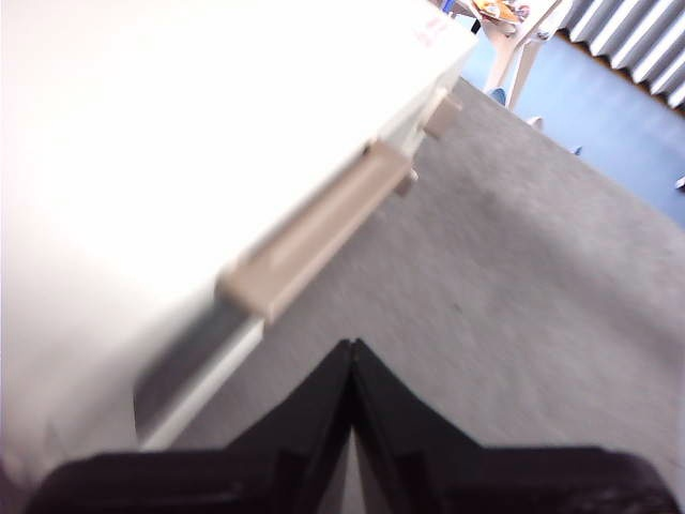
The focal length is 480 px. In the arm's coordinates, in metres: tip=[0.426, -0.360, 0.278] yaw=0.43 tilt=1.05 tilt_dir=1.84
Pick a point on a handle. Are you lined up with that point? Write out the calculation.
Handle: pixel (316, 233)
Where the gripper would land if lowered straight down: (308, 442)
Gap right in the image ≈ -0.001 m
Gap up in the image ≈ 0.097 m
Image right, in the arm's axes = (cos(yaw), sin(yaw)) = (cos(0.43), sin(0.43)) = (0.909, 0.417)
Image up, in the arm's axes = (-sin(yaw), cos(yaw)) = (-0.417, 0.909)
Move = gap right · image right + gap up · image up = -0.001 · (0.909, 0.417) + 0.097 · (-0.417, 0.909) = (-0.041, 0.088) m
Target = tip + move = (0.426, -0.360) + (-0.041, 0.088) = (0.385, -0.272) m
Length of the move = √((-0.041)² + 0.088²) = 0.097 m
Lined up (within 0.02 m)? 0.097 ≥ 0.02, so no
